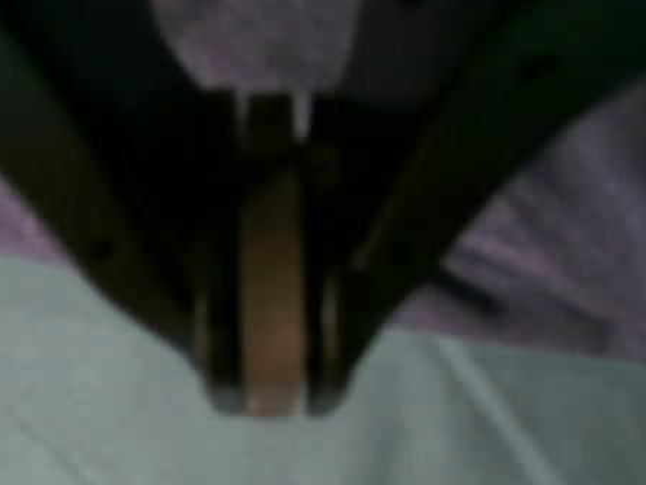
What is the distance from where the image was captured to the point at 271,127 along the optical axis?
0.10m

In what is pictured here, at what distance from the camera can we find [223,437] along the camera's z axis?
251mm

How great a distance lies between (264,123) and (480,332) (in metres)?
0.15

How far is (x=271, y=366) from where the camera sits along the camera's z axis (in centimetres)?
9.5

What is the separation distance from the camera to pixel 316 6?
21.1cm

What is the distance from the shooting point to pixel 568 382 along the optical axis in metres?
0.26

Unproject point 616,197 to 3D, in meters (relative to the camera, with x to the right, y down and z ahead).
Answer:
(0.079, -0.012, 0.221)

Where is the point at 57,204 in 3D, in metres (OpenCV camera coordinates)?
(-0.025, -0.004, 0.071)

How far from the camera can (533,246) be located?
0.22 metres

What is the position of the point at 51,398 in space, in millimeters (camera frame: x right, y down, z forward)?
(-88, 51, 244)

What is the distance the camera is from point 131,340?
242mm

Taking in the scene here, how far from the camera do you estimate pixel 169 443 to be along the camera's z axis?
0.821ft

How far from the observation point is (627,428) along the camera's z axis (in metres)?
0.26

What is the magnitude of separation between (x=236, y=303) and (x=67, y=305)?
161mm
